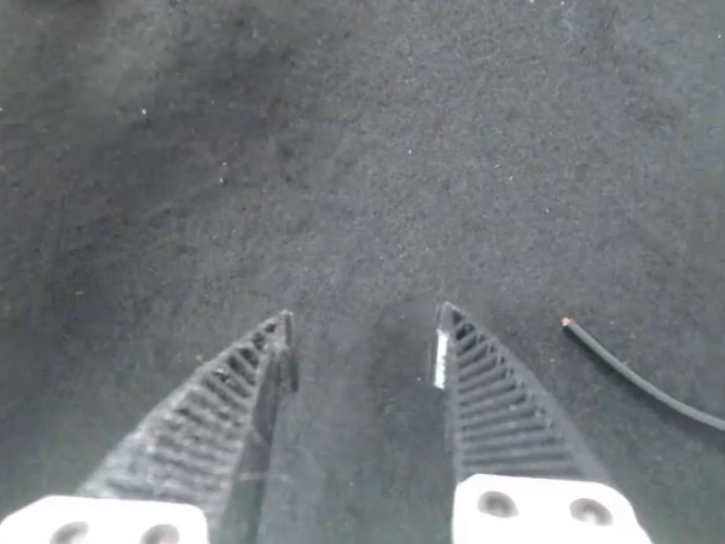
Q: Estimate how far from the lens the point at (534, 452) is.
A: 0.090 m
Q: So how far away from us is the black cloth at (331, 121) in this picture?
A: 0.171 m
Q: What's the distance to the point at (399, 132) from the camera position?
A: 0.171 m
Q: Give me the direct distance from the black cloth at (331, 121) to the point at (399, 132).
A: 0.022 m
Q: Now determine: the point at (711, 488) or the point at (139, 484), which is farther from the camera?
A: The point at (711, 488)
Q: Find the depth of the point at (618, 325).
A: 0.162 m
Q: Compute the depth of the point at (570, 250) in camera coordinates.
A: 0.165 m
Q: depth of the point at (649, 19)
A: 0.182 m
